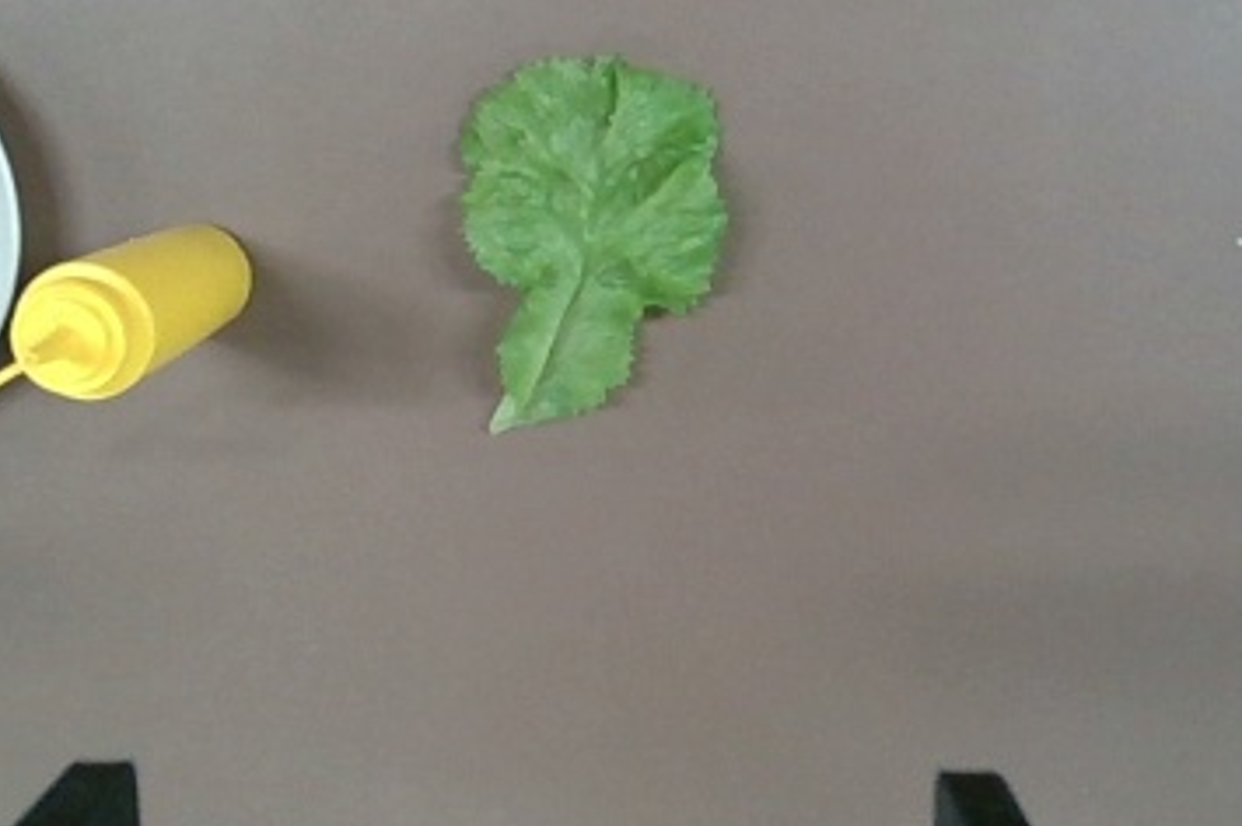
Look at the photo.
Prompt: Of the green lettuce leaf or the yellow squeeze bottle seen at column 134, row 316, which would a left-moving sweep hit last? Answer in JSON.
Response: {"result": "the yellow squeeze bottle"}

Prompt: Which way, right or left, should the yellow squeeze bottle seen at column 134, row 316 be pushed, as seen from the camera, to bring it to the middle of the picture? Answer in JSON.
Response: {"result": "right"}

